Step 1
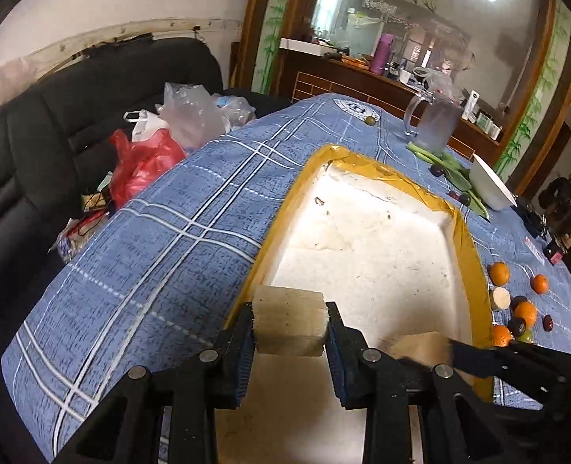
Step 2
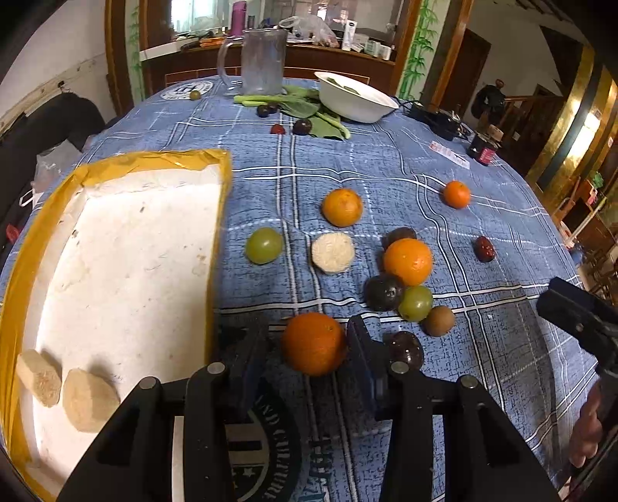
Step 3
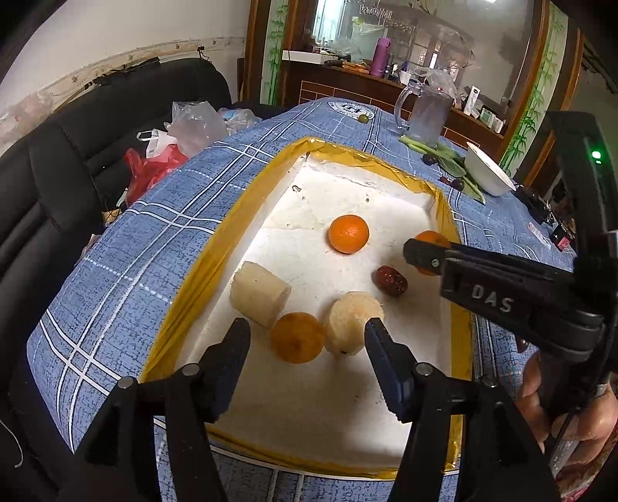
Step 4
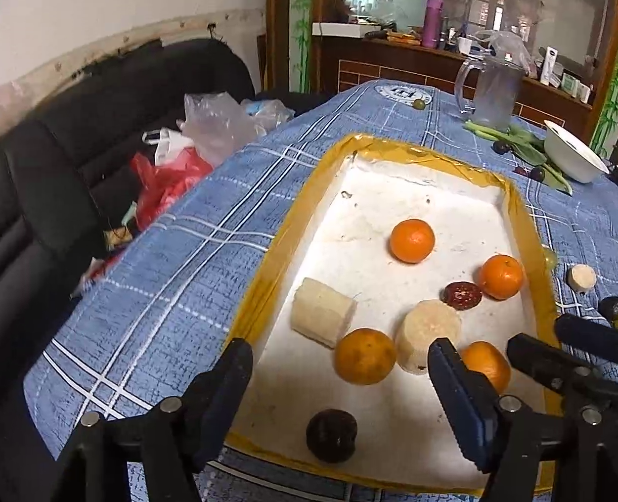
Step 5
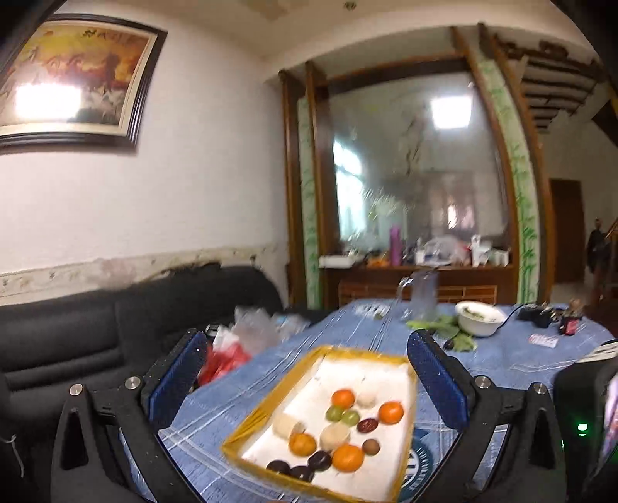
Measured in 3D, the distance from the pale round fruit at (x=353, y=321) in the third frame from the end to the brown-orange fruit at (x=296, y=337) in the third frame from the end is 36 millimetres.
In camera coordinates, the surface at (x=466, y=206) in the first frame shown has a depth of 343 millimetres.
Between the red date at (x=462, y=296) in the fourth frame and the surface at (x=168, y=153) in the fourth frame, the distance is 781 millimetres.
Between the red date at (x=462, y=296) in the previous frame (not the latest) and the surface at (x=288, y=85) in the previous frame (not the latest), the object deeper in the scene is the surface at (x=288, y=85) in the previous frame (not the latest).
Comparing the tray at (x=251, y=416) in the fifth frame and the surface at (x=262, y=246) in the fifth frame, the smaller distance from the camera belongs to the tray at (x=251, y=416) in the fifth frame.
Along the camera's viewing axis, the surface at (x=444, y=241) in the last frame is 1190 millimetres out.
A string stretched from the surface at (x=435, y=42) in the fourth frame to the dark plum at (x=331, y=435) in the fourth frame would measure 1270 millimetres.
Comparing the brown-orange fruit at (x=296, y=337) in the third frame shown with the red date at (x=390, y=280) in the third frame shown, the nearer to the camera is the brown-orange fruit.
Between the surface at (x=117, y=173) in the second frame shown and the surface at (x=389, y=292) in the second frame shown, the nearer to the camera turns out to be the surface at (x=389, y=292) in the second frame shown.
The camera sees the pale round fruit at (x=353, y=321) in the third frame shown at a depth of 140 millimetres.
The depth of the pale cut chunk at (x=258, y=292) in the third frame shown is 142 millimetres.
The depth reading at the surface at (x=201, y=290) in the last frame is 1100 millimetres.
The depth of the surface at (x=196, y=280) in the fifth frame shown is 1110 millimetres.
